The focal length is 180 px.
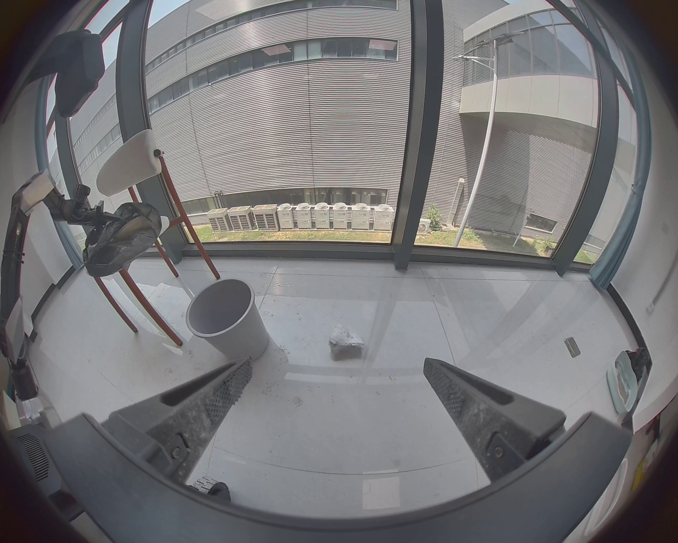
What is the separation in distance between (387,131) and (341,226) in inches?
20.49

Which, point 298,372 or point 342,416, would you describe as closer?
point 342,416

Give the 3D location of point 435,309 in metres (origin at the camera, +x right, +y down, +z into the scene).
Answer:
(0.427, 0.162, 0.737)

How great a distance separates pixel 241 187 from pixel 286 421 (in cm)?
104.6

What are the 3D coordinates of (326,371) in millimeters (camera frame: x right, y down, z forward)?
(-37, 327, 563)

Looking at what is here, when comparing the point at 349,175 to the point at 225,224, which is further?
the point at 225,224

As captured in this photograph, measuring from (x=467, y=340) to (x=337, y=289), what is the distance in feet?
1.97

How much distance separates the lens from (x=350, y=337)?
60.9 centimetres

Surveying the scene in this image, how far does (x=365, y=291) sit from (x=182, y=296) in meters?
0.96

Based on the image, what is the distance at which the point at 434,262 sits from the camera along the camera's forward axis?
3.227ft

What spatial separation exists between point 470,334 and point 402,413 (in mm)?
427

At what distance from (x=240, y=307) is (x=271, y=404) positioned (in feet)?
1.16

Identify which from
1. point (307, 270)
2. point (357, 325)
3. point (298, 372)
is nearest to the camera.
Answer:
point (298, 372)

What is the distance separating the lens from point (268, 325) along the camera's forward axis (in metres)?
0.69

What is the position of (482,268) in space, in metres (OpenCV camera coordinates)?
(0.883, -0.026, 0.943)

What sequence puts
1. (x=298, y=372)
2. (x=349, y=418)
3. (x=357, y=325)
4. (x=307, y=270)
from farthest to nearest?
(x=307, y=270)
(x=357, y=325)
(x=298, y=372)
(x=349, y=418)

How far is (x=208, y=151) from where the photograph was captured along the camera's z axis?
0.72m

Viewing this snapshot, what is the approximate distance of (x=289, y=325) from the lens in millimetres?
700

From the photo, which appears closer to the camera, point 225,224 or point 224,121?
point 224,121

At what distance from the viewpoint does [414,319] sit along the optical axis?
0.71 meters

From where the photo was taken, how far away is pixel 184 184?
2.706 feet

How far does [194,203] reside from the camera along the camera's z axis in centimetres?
90.6

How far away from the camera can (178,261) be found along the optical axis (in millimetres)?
1005
